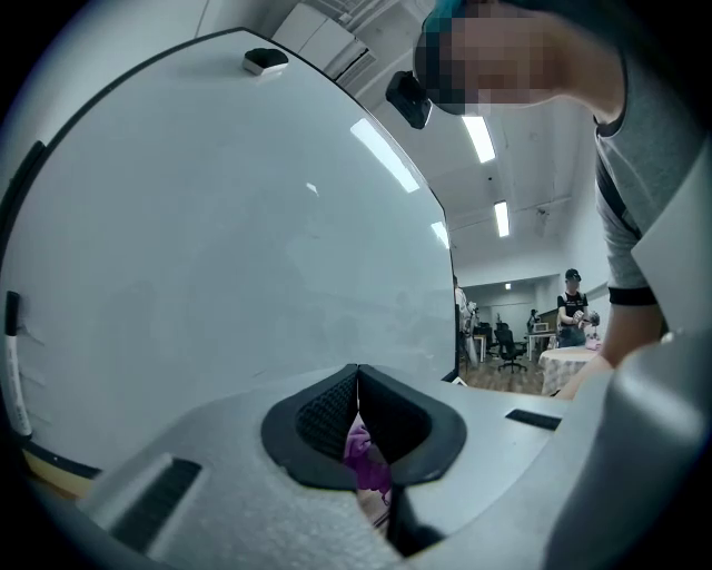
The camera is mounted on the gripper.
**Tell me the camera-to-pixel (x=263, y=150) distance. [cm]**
18.4

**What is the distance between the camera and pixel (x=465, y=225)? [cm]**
365.6

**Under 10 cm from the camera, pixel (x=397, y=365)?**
no

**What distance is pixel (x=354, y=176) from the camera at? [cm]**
32.3

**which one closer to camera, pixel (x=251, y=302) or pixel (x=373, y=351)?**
pixel (x=251, y=302)

